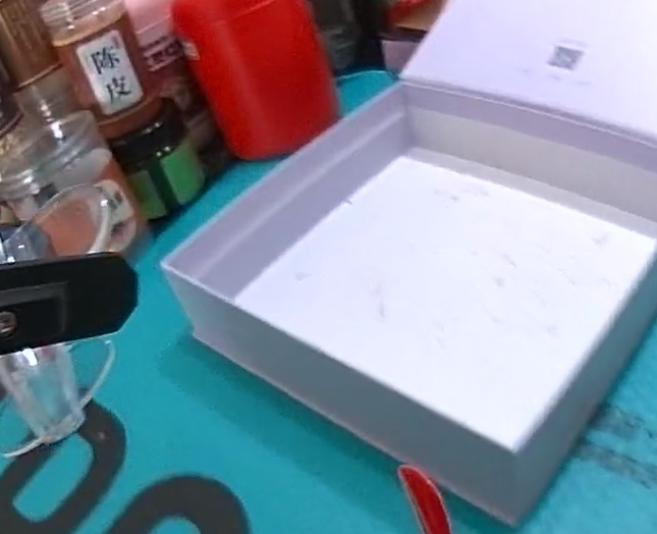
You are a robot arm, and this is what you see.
> does the spot at pixel (41, 449) exceed 100 mm in distance from the camera
True or false?
True
> How far from the camera would you say the spot at pixel (97, 364) is, in millimetres?
384 mm
> The spot at pixel (262, 372) vs the spot at pixel (177, 124): is the first one farther from the camera? True or false?
False
> What's the camera depth reading for the spot at pixel (627, 340), in millimetres?
278 mm
> what depth is the spot at pixel (333, 213) at
Answer in millimetres.
426 mm
> How much distance separates the camera from the spot at pixel (84, 303), in millimetres?
132 mm
